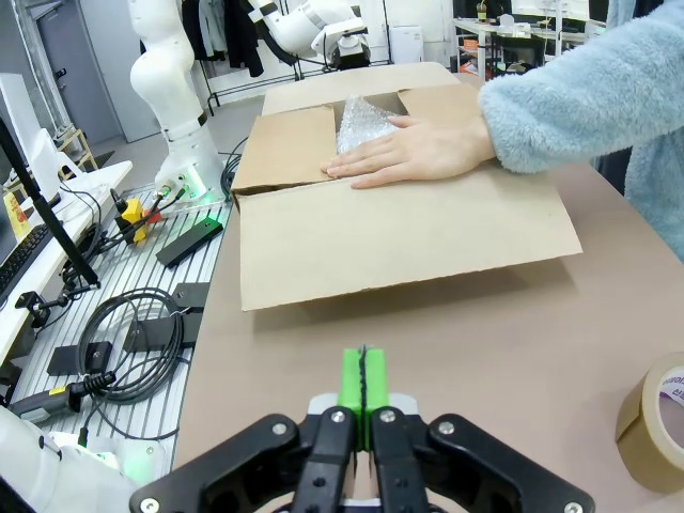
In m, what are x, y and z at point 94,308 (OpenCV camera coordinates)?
(-0.513, 0.089, 0.672)

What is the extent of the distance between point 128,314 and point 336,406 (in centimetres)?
66.7

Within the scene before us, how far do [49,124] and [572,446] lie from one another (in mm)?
3944

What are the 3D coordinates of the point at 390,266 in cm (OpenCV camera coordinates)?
(4.3, 0.1, 33.5)

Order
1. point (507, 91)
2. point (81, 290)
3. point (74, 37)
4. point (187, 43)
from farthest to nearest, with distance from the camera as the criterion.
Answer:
point (74, 37)
point (187, 43)
point (81, 290)
point (507, 91)

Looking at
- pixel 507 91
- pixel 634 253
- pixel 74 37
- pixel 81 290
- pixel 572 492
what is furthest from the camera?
pixel 74 37

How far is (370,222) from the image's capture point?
35.6 centimetres

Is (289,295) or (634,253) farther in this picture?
(634,253)

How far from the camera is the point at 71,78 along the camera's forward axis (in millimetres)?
3455

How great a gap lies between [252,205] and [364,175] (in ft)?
0.390

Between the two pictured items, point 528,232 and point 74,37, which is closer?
point 528,232

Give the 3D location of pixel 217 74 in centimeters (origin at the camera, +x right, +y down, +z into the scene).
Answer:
(-139.5, -214.0, 375.4)

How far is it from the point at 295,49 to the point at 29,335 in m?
0.874

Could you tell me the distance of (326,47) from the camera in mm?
690

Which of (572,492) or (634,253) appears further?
(634,253)

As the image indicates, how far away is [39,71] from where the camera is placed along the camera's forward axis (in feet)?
7.696

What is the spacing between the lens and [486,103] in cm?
33.4

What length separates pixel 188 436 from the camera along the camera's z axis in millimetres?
302

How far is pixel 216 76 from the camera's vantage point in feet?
12.346

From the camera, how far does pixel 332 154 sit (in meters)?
0.439

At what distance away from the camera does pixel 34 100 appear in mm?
2370

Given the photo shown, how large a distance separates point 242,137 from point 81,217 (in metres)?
2.438

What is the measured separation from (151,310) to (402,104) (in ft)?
1.871
